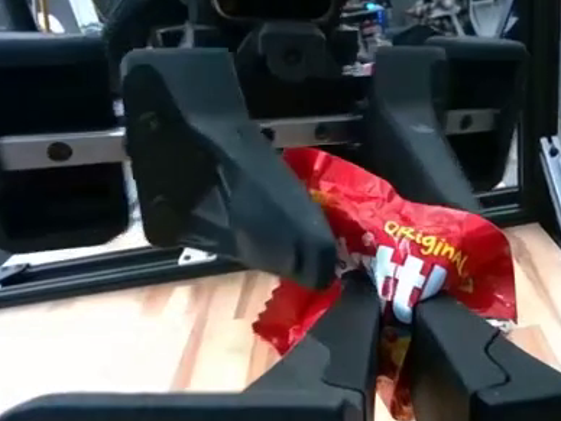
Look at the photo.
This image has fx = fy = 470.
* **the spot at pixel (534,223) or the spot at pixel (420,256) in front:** the spot at pixel (420,256)
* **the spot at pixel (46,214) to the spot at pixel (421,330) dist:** 12.8 centimetres
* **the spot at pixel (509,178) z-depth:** 59.2 centimetres
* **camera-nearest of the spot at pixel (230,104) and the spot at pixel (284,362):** the spot at pixel (284,362)
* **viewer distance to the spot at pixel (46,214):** 15.9 centimetres
